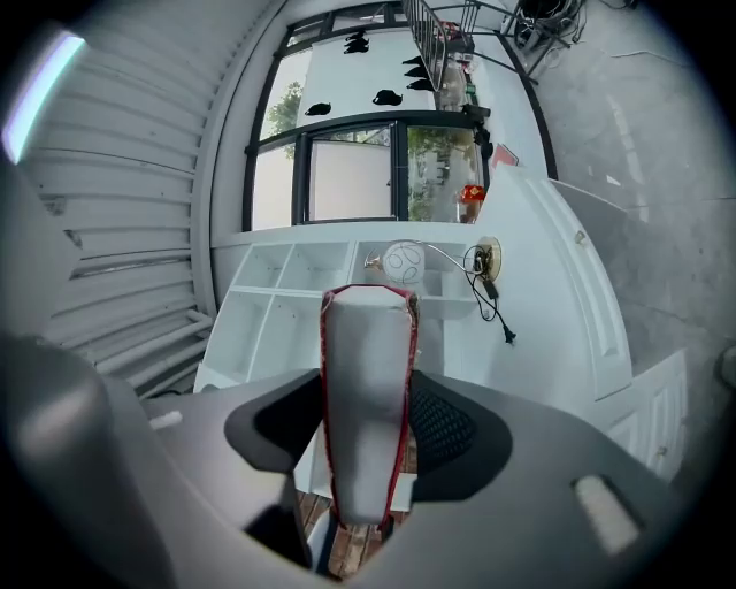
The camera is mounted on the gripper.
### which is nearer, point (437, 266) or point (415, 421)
Point (415, 421).

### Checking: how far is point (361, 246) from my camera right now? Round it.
About 79 cm.

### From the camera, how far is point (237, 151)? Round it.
About 122 cm.

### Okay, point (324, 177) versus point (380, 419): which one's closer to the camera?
Point (380, 419).

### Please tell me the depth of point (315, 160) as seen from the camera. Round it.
About 134 cm.

